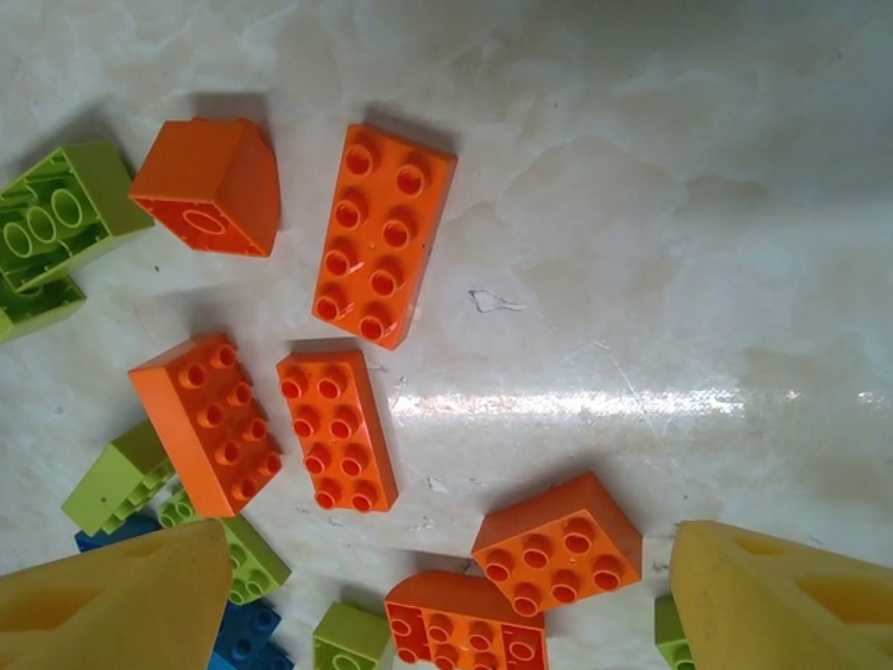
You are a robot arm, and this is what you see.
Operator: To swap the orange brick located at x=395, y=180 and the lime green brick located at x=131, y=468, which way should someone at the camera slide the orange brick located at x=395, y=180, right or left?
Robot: left
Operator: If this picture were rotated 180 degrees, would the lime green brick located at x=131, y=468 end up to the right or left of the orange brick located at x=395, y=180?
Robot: right
